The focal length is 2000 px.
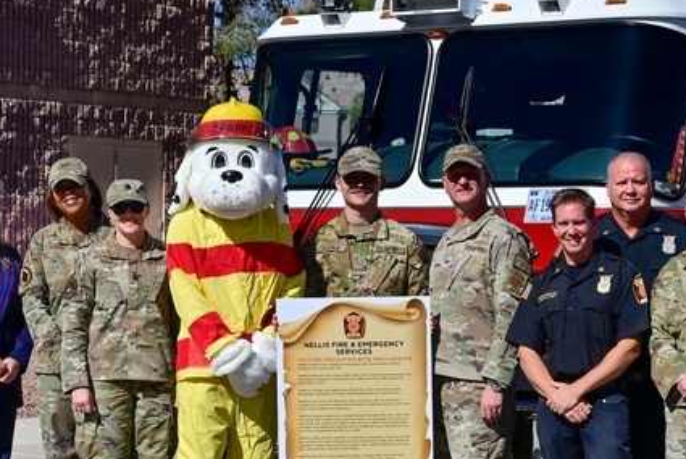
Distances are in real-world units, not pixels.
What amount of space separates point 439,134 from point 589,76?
827mm

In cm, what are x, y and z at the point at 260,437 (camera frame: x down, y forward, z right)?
(90, 870, -36)

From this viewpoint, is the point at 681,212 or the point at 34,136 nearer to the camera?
the point at 681,212

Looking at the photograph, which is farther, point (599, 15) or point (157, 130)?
point (157, 130)

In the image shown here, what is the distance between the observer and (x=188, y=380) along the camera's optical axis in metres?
8.65

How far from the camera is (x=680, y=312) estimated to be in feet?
26.5

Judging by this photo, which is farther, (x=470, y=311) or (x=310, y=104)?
(x=310, y=104)

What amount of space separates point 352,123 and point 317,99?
323 millimetres

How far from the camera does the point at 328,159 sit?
1031cm

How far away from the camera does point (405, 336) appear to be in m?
8.64

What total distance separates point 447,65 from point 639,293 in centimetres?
220

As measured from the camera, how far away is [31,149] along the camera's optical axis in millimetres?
28503

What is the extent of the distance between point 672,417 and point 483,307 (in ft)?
3.07

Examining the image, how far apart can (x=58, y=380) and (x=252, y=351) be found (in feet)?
3.86

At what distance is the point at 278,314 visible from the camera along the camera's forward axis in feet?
28.2

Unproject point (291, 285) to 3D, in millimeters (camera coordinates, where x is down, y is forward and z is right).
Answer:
(243, 8749, -226)

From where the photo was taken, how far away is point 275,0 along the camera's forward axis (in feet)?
141

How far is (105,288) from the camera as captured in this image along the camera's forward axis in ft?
29.3

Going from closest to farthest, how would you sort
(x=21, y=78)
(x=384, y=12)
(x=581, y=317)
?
(x=581, y=317) → (x=384, y=12) → (x=21, y=78)

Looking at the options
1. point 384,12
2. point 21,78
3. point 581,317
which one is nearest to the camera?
point 581,317

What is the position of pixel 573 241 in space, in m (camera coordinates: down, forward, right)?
(0.05, 8.24, 0.94)

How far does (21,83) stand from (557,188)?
19909 mm

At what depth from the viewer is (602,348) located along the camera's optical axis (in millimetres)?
8227
